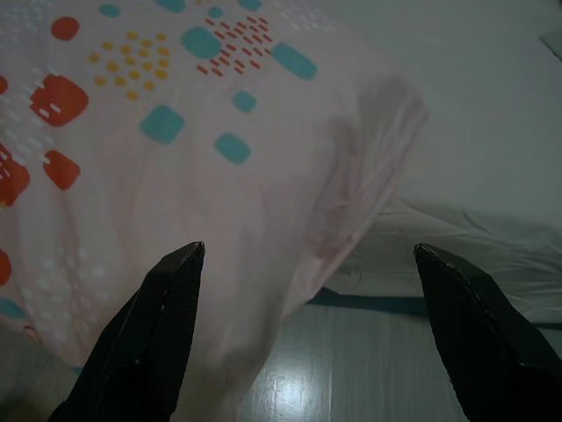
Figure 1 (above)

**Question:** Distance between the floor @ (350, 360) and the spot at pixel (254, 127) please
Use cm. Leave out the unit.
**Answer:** 65.5

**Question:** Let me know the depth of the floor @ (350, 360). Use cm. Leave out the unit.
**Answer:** 76.0

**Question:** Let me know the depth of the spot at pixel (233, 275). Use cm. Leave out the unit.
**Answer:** 24.2

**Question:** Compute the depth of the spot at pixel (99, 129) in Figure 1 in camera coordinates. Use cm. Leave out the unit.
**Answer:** 24.0

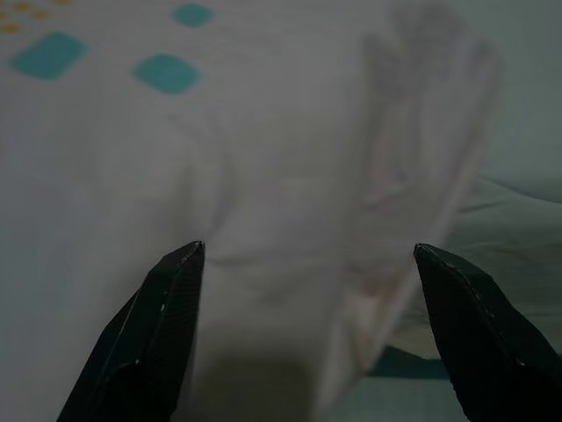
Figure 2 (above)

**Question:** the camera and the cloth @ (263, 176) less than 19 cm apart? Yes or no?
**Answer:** Yes

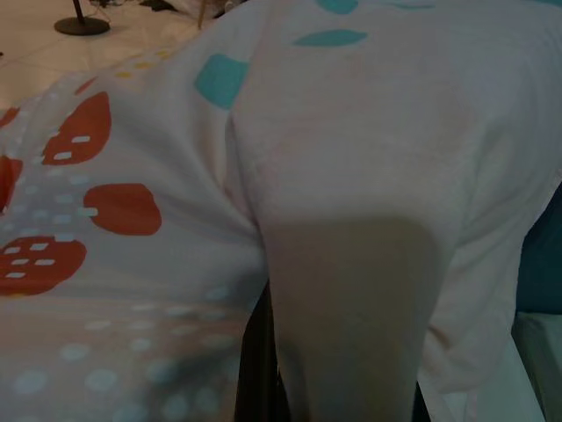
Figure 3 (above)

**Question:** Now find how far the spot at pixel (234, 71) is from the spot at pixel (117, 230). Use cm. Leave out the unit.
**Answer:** 6.5

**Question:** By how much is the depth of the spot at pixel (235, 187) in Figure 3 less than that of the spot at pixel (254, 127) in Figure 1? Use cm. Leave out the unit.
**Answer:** 15.6

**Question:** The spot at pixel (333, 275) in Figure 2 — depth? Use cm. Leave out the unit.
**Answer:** 15.5

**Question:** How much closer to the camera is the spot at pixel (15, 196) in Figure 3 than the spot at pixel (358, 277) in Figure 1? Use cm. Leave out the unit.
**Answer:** 40.4

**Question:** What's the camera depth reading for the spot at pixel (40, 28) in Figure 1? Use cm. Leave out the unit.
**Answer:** 25.7

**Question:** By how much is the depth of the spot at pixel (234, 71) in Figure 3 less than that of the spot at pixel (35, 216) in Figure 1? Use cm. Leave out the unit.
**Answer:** 11.5

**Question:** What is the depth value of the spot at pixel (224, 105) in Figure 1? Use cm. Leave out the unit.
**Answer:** 25.8

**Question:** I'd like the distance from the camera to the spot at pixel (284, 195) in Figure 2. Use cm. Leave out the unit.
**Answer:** 13.6

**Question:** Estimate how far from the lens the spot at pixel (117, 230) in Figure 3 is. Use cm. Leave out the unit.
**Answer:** 11.7

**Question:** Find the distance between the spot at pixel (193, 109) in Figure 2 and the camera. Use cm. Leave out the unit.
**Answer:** 13.3

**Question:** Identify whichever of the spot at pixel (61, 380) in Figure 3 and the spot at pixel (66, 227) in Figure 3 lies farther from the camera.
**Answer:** spot at pixel (66, 227) in Figure 3

